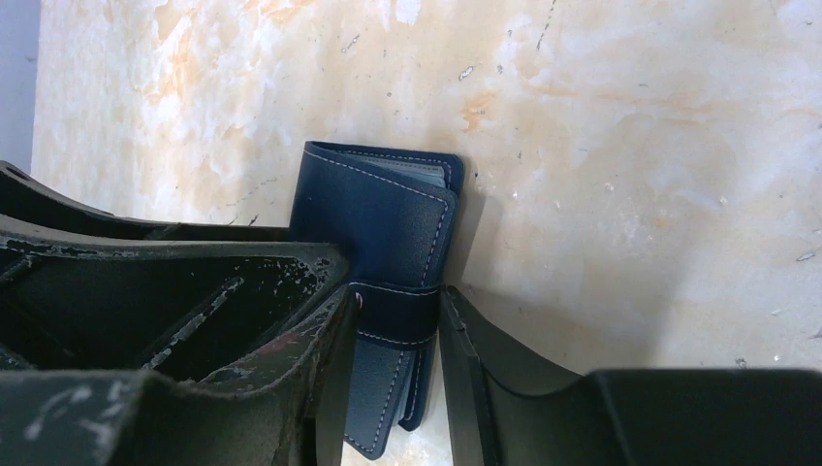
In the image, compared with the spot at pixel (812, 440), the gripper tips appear higher.
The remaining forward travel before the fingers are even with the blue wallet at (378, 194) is 2.7 cm.
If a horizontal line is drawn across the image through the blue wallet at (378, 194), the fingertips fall below it.
